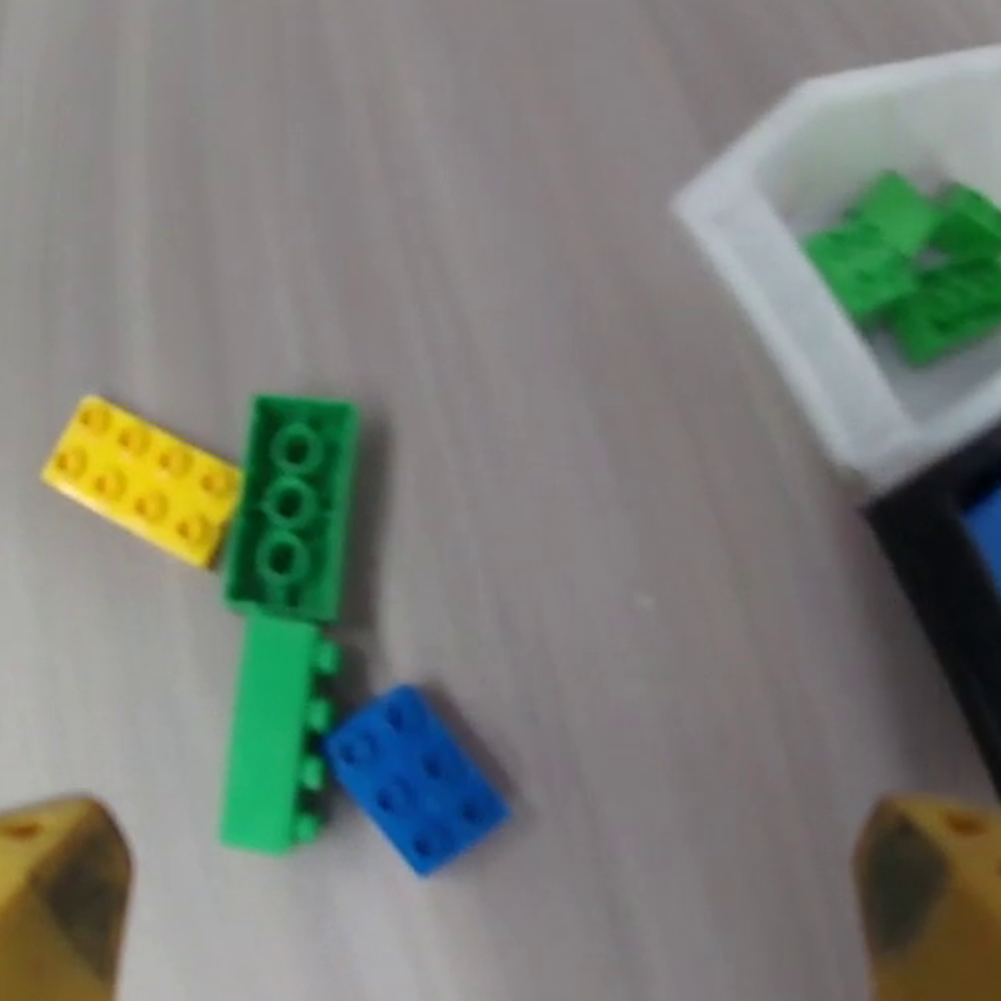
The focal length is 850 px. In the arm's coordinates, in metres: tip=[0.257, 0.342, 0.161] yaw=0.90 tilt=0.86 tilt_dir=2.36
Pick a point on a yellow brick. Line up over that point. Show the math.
Yellow brick: at (139, 477)
Going straight down, the gripper lands at: (453, 808)
Error right in the image ≈ -0.097 m
Error up in the image ≈ 0.094 m
Image right, in the arm's axes = (cos(yaw), sin(yaw)) = (cos(0.90), sin(0.90)) = (0.622, 0.783)
Image up, in the arm's axes = (-sin(yaw), cos(yaw)) = (-0.783, 0.622)
Move = error right × image right + error up × image up = -0.097 × (0.622, 0.783) + 0.094 × (-0.783, 0.622) = (-0.134, -0.017) m
Goal = tip + move = (0.257, 0.342) + (-0.134, -0.017) = (0.123, 0.325) m
Length of the move = √((-0.134)² + (-0.017)²) = 0.135 m
Already lined up (within 0.02 m)? 0.135 ≥ 0.02, so no
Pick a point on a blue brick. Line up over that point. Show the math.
Blue brick: at (415, 778)
Going straight down, the gripper lands at: (453, 808)
Error right in the image ≈ -0.010 m
Error up in the image ≈ 0.008 m
Image right, in the arm's axes = (cos(yaw), sin(yaw)) = (cos(0.90), sin(0.90)) = (0.622, 0.783)
Image up, in the arm's axes = (-sin(yaw), cos(yaw)) = (-0.783, 0.622)
Move = error right × image right + error up × image up = -0.010 × (0.622, 0.783) + 0.008 × (-0.783, 0.622) = (-0.012, -0.003) m
Goal = tip + move = (0.257, 0.342) + (-0.012, -0.003) = (0.245, 0.339) m
Length of the move = √((-0.012)² + (-0.003)²) = 0.012 m
Already lined up (within 0.02 m)? 0.012 < 0.02, so yes
